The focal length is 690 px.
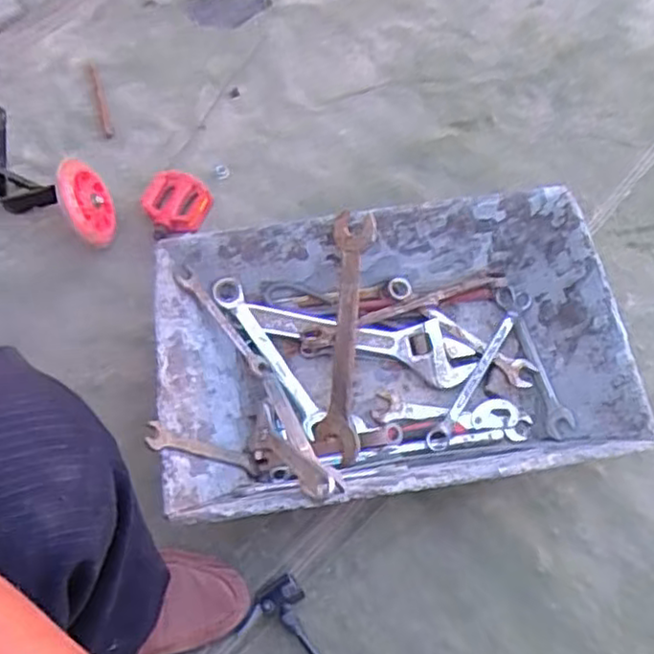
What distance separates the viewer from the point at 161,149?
992 mm

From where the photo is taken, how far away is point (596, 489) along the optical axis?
729mm

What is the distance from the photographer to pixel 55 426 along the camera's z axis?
1.098 feet

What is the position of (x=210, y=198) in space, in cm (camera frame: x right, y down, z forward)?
(-15.4, -17.0, 91.5)

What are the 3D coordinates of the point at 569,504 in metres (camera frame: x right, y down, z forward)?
(0.259, 0.189, 0.724)

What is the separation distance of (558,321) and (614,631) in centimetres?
32.2

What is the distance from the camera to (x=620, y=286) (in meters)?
0.821

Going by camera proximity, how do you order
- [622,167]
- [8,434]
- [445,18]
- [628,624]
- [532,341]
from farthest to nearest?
[445,18] → [622,167] → [532,341] → [628,624] → [8,434]

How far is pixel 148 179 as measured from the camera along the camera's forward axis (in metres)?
0.959

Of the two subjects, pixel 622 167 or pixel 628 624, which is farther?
pixel 622 167

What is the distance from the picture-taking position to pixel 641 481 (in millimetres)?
731

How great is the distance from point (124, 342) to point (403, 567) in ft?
1.387

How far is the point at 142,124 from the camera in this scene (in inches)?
39.61

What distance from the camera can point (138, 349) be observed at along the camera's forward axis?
83.7 cm

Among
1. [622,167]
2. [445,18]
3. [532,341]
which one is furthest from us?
[445,18]

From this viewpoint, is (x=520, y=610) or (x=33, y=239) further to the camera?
(x=33, y=239)

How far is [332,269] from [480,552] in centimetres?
35.5

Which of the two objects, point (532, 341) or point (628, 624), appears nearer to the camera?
point (628, 624)

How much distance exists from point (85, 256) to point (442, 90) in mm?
534

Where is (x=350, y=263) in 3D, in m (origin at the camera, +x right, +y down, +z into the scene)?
(0.026, -0.068, 0.739)

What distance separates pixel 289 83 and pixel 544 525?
68.0cm

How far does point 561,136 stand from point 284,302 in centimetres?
43.4

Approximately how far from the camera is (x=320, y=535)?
0.728m
